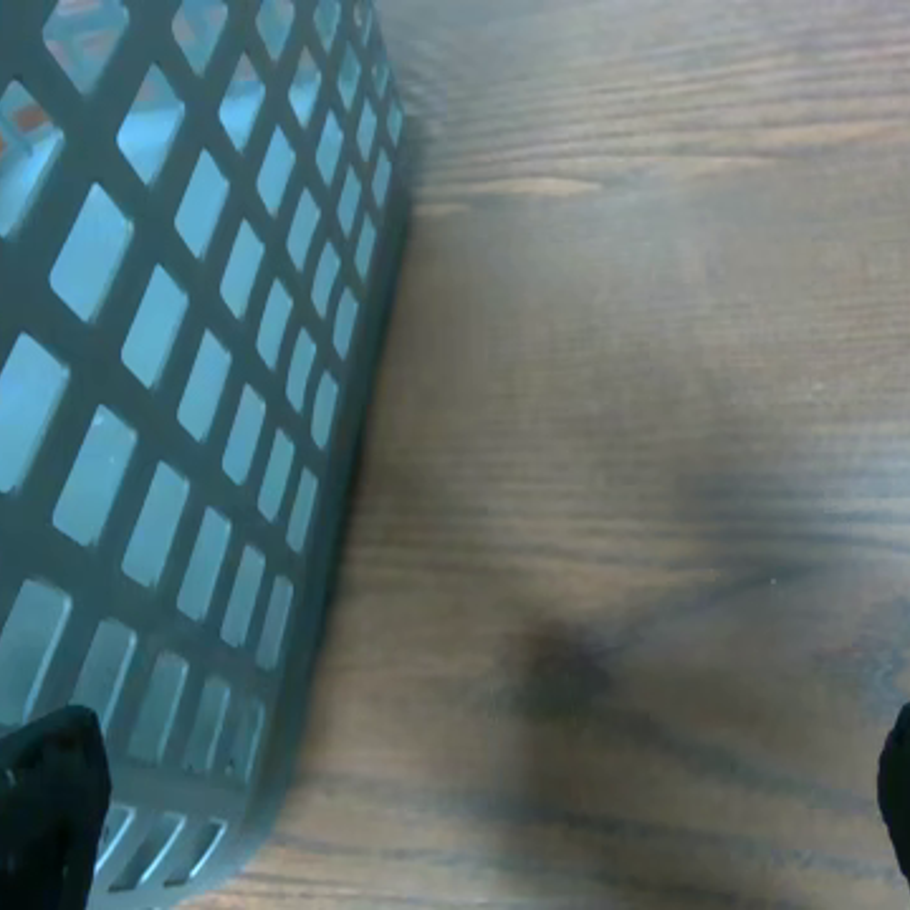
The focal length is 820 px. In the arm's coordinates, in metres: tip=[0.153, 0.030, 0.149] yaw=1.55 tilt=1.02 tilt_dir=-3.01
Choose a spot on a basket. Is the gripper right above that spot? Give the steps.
Basket: at (41, 203)
Where the gripper would land: (626, 866)
Gap right in the picture ≈ -0.071 m
Gap up in the picture ≈ 0.086 m
Picture right, in the arm's axes = (cos(yaw), sin(yaw)) = (cos(1.55), sin(1.55)) = (0.021, 1.000)
Picture up, in the arm's axes = (-sin(yaw), cos(yaw)) = (-1.000, 0.021)
Move = gap right × picture right + gap up × picture up = -0.071 × (0.021, 1.000) + 0.086 × (-1.000, 0.021) = (-0.087, -0.069) m
Target = tip + move = (0.153, 0.030) + (-0.087, -0.069) = (0.066, -0.039) m
Length of the move = √((-0.087)² + (-0.069)²) = 0.111 m
Lined up (within 0.02 m)? 0.111 ≥ 0.02, so no
